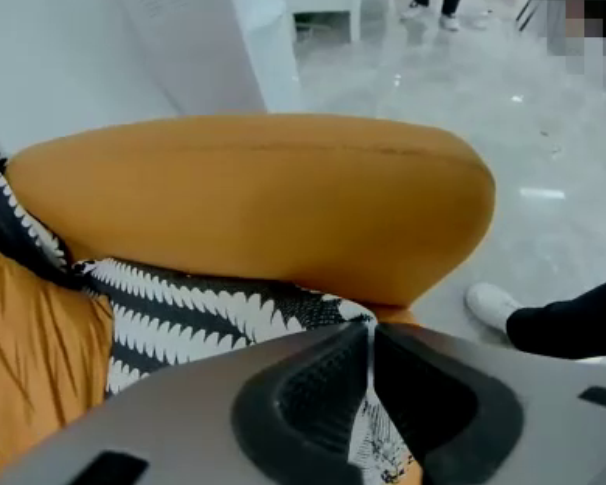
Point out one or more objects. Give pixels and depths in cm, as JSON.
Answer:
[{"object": "blanket", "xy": [187, 313], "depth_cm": 25.8}]

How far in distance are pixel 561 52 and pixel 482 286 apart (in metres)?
2.353

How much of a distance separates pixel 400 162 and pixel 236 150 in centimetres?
8.7

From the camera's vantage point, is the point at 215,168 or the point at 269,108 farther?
the point at 269,108

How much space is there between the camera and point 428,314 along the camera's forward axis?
0.578 meters

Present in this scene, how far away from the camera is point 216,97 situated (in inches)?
22.13

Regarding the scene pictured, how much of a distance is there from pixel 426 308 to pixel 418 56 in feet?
4.324

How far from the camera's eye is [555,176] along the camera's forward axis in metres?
0.558

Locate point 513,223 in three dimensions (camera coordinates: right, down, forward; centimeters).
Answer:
(68.2, -4.3, 57.1)

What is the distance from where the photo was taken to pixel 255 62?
0.464 metres

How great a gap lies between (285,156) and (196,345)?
228 millimetres

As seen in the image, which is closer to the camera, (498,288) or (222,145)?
(222,145)

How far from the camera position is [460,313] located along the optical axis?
55.6 cm

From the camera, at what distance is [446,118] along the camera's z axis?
0.759m

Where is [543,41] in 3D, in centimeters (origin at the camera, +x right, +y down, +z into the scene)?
(199.2, -175.0, 86.9)

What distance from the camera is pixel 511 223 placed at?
57.3 centimetres

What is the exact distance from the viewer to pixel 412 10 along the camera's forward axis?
3.804 ft

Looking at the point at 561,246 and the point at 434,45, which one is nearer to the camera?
the point at 561,246
